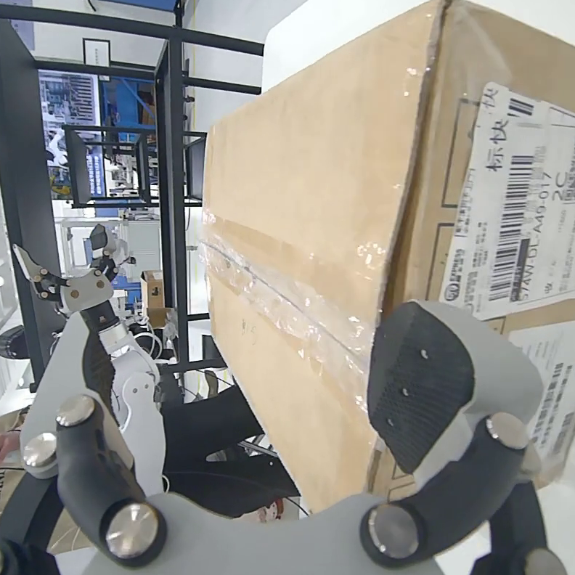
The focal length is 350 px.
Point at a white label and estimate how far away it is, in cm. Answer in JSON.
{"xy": [554, 184], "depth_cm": 13.8}
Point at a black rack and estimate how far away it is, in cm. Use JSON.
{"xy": [15, 69], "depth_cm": 69.0}
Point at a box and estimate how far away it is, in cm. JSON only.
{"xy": [460, 157], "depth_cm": 11.9}
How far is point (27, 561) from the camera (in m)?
0.065
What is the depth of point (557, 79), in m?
0.123
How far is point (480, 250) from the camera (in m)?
0.134
